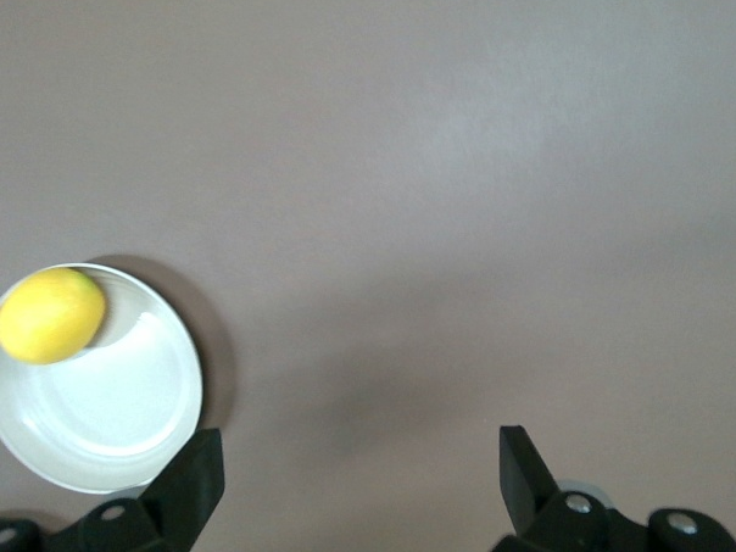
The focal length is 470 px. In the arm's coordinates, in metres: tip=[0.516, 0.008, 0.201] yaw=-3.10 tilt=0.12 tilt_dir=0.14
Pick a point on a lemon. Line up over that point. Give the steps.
Lemon: at (49, 313)
Going straight down, the gripper lands at: (410, 301)
Error right in the picture ≈ -0.271 m
Error up in the picture ≈ -0.002 m
Picture right, in the arm's axes = (cos(yaw), sin(yaw)) = (cos(-3.10), sin(-3.10)) = (-0.999, -0.042)
Picture up, in the arm's axes = (-sin(yaw), cos(yaw)) = (0.042, -0.999)
Move = error right * picture right + error up * picture up = -0.271 * (-0.999, -0.042) + (-0.002) * (0.042, -0.999) = (0.271, 0.013) m
Goal = tip + move = (0.516, 0.008) + (0.271, 0.013) = (0.787, 0.021) m
Length of the move = sqrt(0.271^2 + 0.013^2) = 0.271 m
Lined up already (within 0.02 m)? 0.271 >= 0.02, so no
